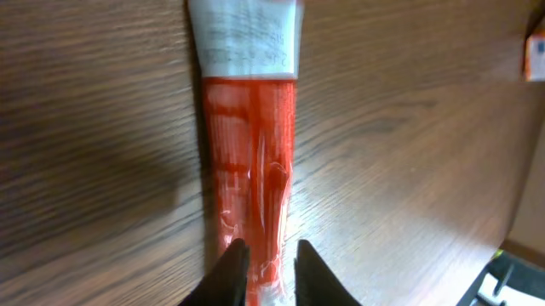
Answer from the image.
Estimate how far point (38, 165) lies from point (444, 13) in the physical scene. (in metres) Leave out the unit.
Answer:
0.229
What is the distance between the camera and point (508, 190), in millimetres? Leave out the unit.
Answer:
425
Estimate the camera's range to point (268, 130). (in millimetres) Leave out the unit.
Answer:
104
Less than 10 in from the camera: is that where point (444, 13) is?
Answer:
yep
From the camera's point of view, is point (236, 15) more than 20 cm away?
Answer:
nope
